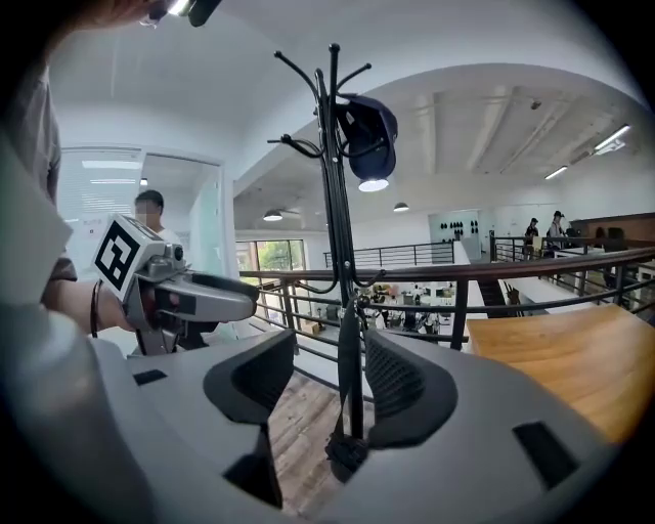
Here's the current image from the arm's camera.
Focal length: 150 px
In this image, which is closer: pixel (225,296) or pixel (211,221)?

pixel (225,296)

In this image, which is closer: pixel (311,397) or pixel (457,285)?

pixel (457,285)

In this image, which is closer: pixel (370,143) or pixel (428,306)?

pixel (370,143)

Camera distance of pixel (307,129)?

approx. 102.8 cm

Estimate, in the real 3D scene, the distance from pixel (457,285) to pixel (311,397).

approx. 128.2 cm

